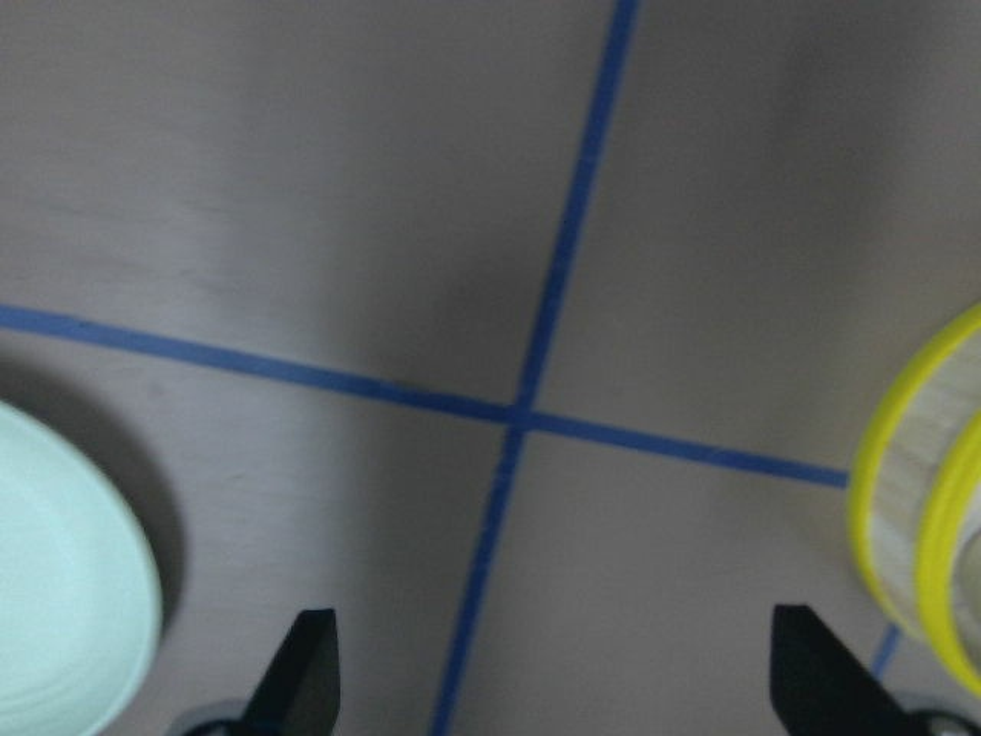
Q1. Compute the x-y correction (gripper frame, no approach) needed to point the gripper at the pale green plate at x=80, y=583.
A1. Left: 219 mm, down: 69 mm.

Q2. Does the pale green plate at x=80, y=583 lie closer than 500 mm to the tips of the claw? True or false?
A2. True.

